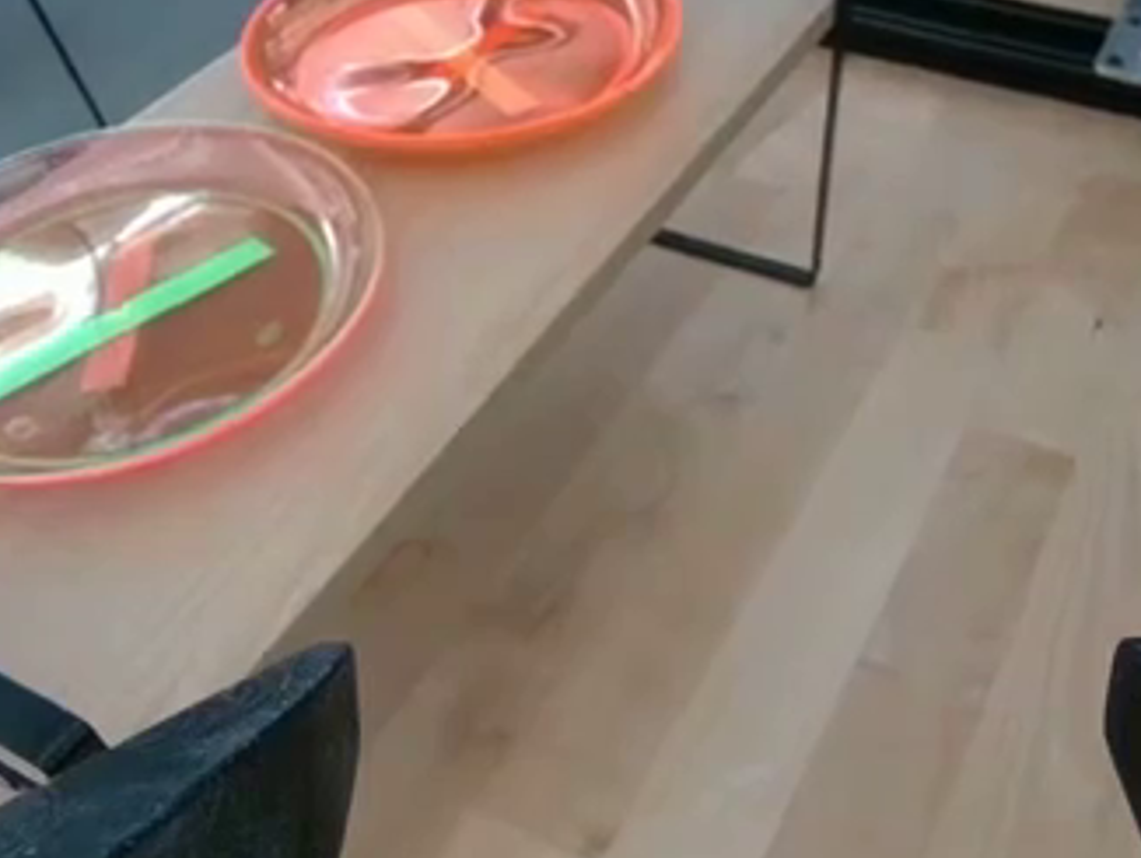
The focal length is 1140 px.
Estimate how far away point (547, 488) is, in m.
0.477
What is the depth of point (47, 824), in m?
0.071
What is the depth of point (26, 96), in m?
2.435
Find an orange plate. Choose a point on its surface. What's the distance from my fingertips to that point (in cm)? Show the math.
Where the fingertips would meet: pixel (741, 708), depth ≈ 11.0 cm
Orange plate: pixel (460, 40), depth ≈ 42.0 cm
Forward = object depth − fingertip depth = 42.0 − 11.0 = 31.0 cm
Right of the fingertips ≈ -7.5 cm
Down from the fingertips ≈ -19.3 cm
Total distance = √(forward² + right² + down²) = √(31.0² + (-7.5)² + (-19.3)²) = 37.3 cm
